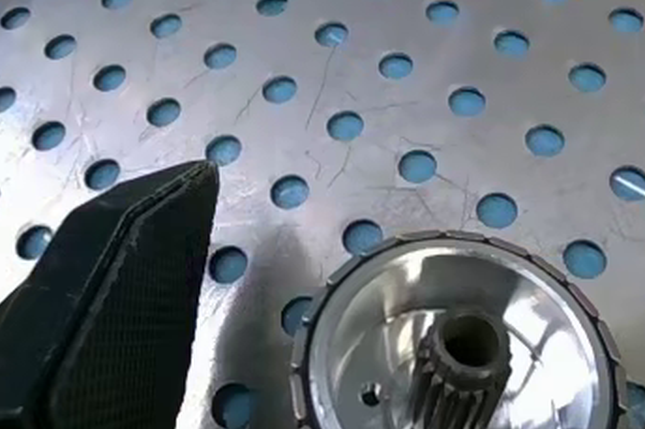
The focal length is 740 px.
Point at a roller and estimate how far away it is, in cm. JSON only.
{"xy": [454, 392], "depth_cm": 7.6}
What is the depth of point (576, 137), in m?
0.120
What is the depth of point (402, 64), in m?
0.133
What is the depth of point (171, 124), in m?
0.129
